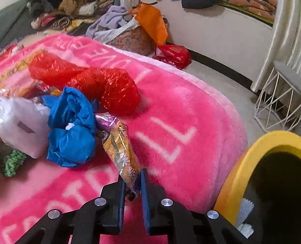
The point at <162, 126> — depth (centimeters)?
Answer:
16.8
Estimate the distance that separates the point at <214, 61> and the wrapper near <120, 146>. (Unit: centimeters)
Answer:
146.6
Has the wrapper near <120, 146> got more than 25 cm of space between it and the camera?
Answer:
no
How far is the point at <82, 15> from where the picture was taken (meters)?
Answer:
1.163
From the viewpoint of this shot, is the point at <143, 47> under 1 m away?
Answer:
no
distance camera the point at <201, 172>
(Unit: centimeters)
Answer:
13.5
